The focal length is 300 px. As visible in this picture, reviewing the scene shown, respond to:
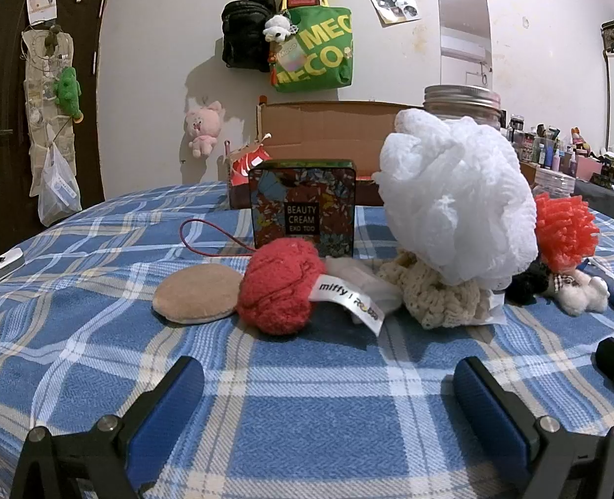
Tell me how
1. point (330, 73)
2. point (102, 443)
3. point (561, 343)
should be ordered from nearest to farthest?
point (102, 443), point (561, 343), point (330, 73)

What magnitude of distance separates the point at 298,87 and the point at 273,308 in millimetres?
1204

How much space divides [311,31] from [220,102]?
1.744ft

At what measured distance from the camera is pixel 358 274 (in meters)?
0.148

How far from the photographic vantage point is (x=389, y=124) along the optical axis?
50.2cm

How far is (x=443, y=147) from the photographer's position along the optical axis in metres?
0.101

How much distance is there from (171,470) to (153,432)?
0.016 m

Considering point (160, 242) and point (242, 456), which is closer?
point (242, 456)

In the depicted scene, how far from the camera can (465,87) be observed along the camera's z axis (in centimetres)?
15.4

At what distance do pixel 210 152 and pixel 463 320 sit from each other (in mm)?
1326

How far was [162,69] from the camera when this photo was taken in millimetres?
1178

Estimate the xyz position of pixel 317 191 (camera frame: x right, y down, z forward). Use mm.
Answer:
(6, -37, 187)

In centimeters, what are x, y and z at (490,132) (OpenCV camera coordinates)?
(7.8, -5.3, 10.6)

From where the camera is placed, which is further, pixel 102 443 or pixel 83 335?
pixel 83 335

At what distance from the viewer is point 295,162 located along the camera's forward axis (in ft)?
0.656

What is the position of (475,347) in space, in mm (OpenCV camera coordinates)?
(76, 43, 116)

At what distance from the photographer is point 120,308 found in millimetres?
148

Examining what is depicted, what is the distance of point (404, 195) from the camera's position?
10.9cm

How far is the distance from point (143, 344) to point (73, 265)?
0.165m

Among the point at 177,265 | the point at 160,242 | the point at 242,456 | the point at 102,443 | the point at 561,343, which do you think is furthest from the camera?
the point at 160,242

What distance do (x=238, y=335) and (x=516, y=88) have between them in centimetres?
176.5

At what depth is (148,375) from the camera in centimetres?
10.4

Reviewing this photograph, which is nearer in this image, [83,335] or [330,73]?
[83,335]
